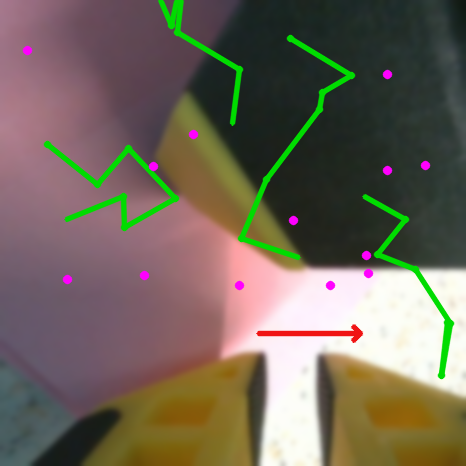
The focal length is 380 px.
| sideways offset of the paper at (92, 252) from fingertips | left by 0.044 m |
